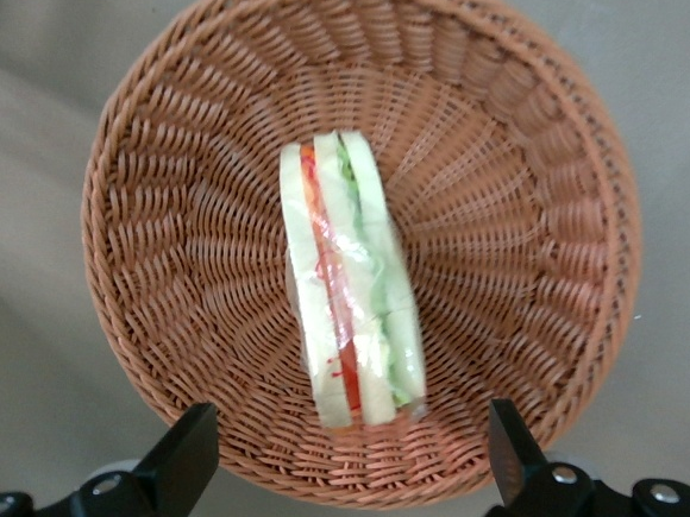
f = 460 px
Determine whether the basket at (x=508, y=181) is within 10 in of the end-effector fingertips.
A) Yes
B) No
A) Yes
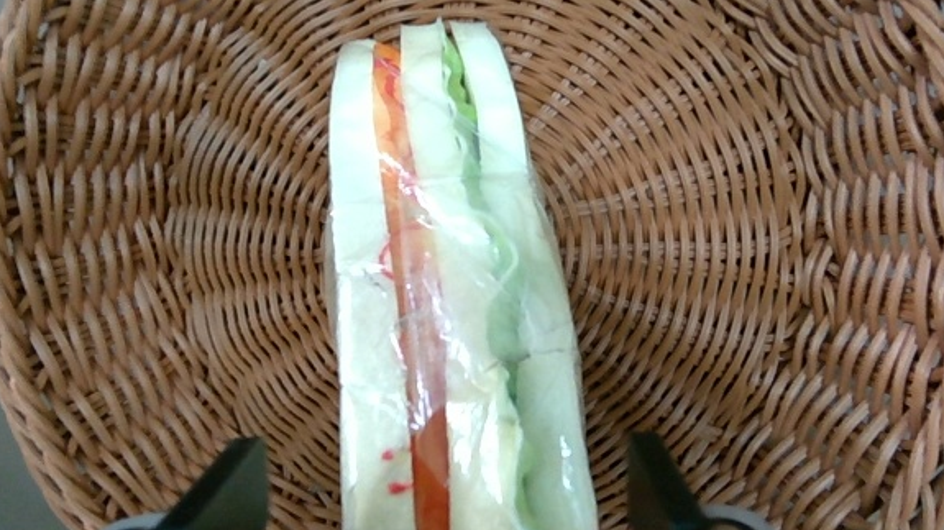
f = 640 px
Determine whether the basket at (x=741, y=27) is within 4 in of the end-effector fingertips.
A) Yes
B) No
B) No
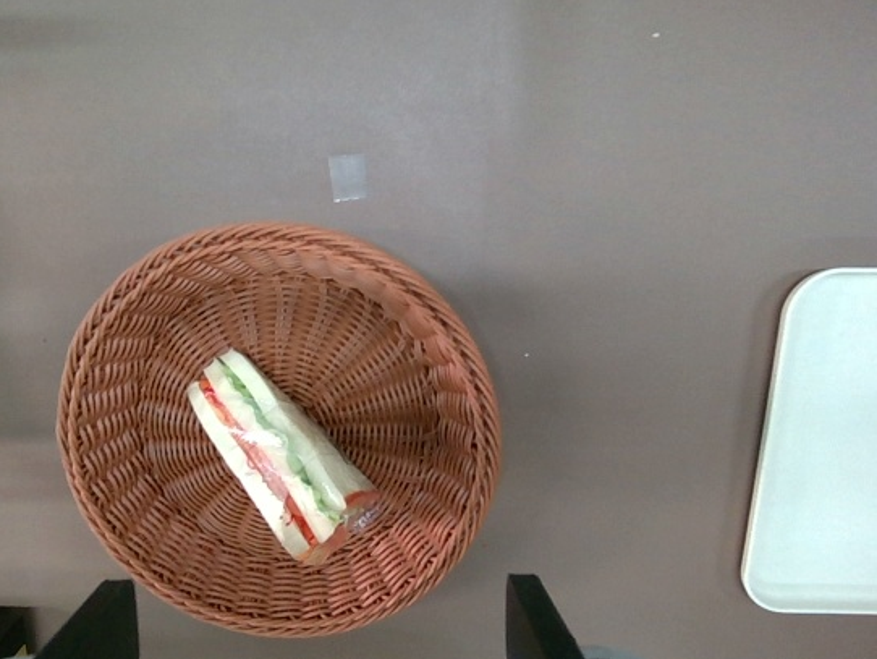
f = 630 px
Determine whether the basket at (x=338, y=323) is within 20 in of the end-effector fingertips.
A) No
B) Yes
B) Yes
